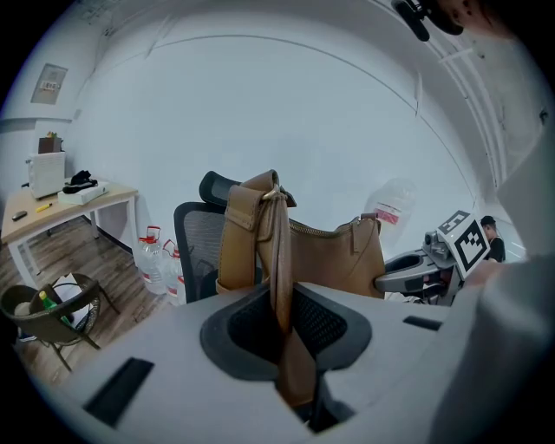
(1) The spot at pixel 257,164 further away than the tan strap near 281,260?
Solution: yep
